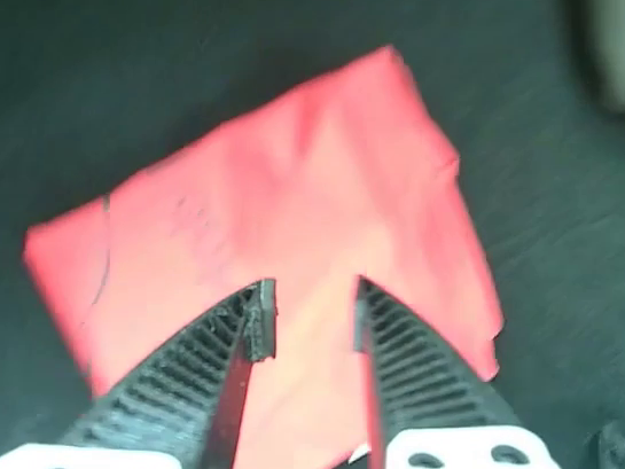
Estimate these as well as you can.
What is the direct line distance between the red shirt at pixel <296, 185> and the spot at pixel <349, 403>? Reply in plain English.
Approximately 102mm.
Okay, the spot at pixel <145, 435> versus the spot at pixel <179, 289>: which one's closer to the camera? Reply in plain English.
The spot at pixel <145, 435>.
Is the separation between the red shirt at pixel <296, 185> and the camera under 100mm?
No.
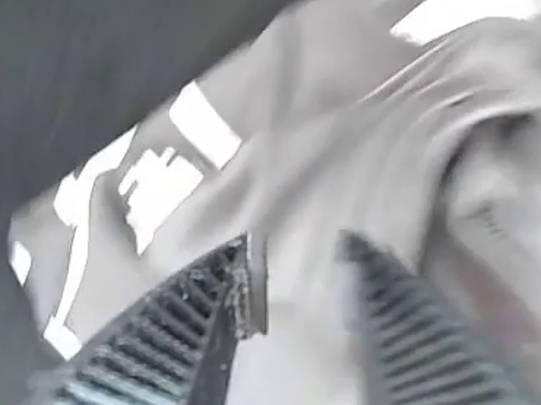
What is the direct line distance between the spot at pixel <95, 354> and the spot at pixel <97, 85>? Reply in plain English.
Approximately 142mm.
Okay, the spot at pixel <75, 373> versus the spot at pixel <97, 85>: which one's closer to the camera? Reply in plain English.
The spot at pixel <75, 373>.
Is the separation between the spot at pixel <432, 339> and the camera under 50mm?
No.
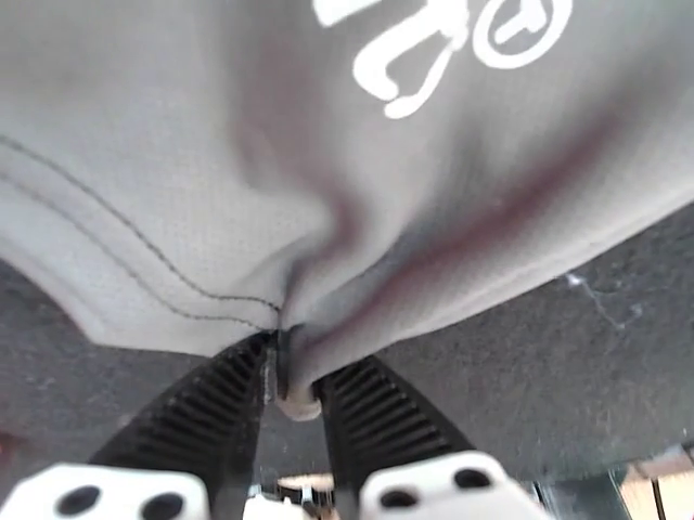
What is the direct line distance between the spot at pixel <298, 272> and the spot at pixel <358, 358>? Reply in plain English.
Approximately 32mm.
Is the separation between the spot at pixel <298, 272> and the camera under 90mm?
No.
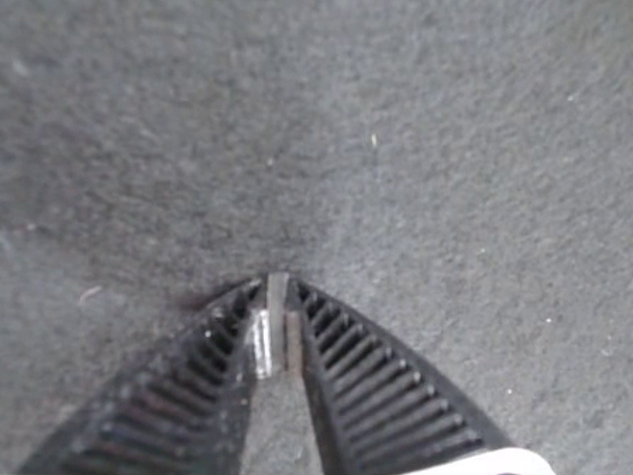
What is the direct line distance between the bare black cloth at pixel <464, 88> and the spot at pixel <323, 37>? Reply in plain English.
Approximately 34mm.
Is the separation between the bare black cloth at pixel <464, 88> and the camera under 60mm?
No.
